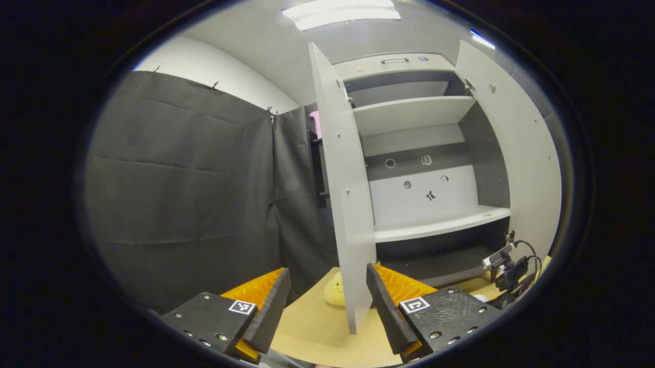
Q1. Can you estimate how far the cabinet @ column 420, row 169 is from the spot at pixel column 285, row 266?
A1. 34.6 inches

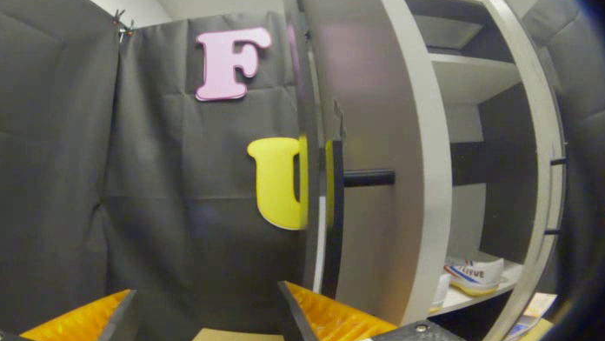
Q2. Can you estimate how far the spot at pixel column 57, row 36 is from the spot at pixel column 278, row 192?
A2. 8.9 inches

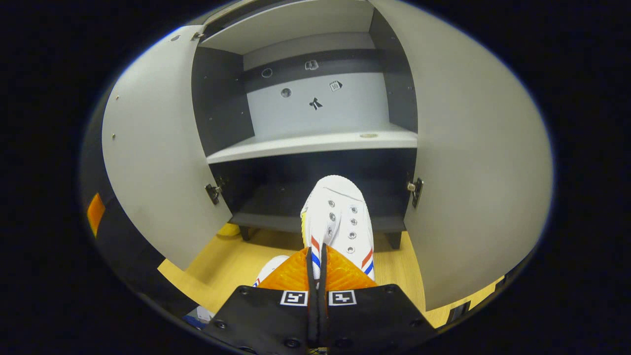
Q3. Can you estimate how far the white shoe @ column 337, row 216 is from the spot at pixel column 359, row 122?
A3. 16.6 inches

